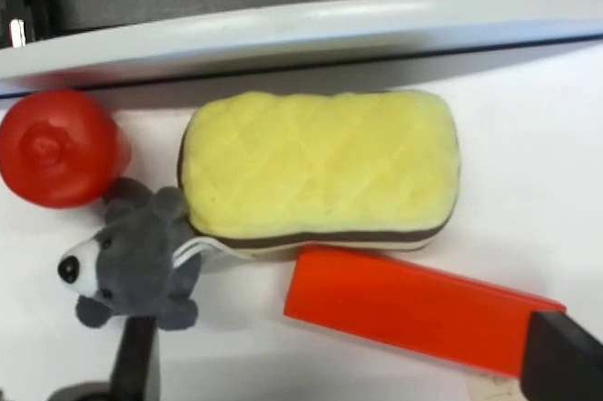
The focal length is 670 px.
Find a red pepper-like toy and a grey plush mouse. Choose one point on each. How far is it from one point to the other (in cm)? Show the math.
Red pepper-like toy: at (55, 151), depth ≈ 20.7 cm
Grey plush mouse: at (141, 255), depth ≈ 20.5 cm
Gap in the image plane ≈ 4.2 cm
Depth gap = 20.7 − 20.5 = 0.2 cm
Total distance = √(gap in the image plane² + depth gap²) = √(4.2² + 0.2²) = 4.2 cm
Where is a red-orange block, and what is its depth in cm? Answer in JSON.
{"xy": [416, 305], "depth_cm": 23.3}
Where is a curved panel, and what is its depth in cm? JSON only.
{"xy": [298, 30], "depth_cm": 18.9}
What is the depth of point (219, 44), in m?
0.193
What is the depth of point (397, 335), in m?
0.235
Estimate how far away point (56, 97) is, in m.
0.212
